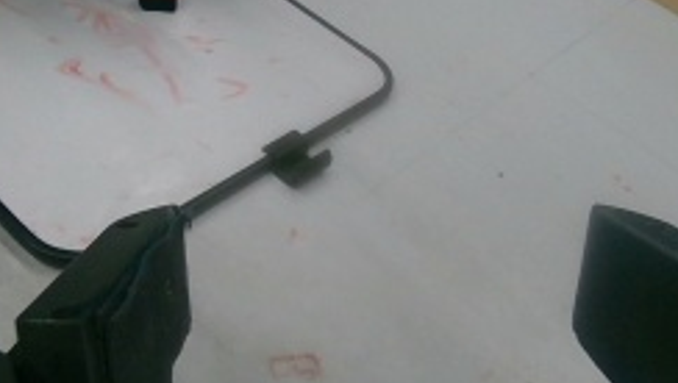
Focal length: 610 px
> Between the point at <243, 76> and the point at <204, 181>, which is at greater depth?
The point at <243, 76>.
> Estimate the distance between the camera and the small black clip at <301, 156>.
21.2 cm.
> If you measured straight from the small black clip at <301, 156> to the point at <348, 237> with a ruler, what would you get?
3.5 cm.
